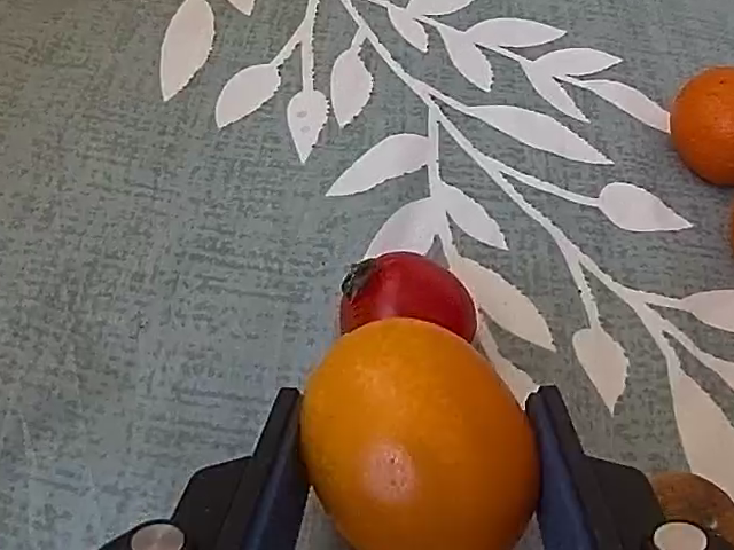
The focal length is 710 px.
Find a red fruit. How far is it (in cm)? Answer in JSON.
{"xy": [406, 293], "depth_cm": 14.6}
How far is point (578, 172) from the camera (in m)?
0.21
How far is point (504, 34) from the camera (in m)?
0.26
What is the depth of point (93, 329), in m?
0.15
